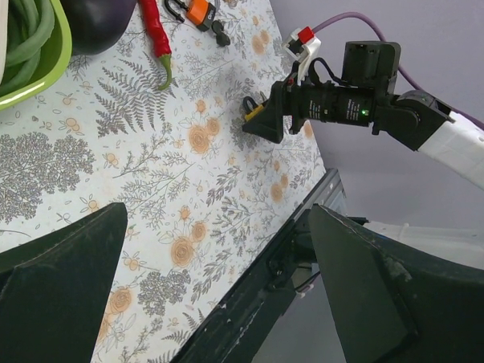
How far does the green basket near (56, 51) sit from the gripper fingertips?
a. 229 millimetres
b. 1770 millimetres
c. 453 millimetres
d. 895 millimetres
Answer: a.
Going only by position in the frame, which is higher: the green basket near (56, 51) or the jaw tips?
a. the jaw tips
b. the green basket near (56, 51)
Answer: b.
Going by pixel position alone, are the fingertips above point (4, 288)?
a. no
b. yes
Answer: b.
